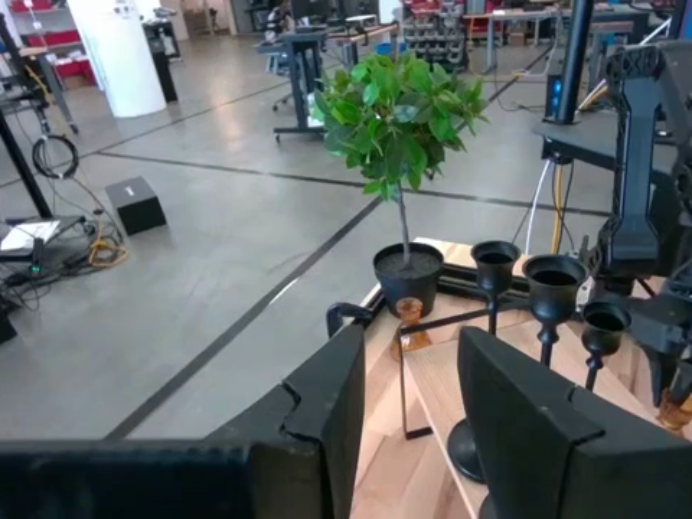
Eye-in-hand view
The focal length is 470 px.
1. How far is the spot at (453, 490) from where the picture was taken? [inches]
20.5
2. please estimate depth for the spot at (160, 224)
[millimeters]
3375
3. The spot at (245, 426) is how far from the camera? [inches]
2.5
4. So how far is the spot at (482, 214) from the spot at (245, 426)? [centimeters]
310.1
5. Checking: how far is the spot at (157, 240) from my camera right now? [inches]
125.0
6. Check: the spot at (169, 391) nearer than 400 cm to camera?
Yes
